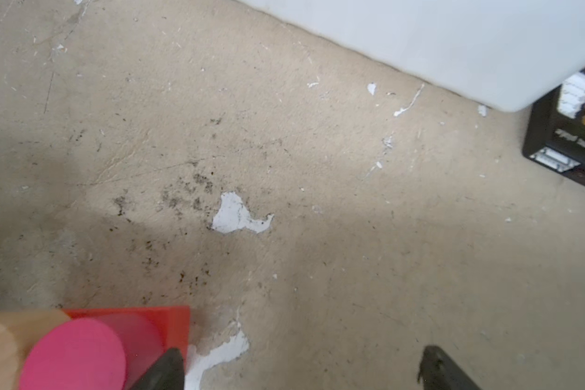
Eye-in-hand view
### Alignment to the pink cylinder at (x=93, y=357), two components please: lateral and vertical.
6.0 centimeters to the left and 0.5 centimeters up, then it's aligned.

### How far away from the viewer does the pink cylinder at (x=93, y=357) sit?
Close to 9.1 centimeters.

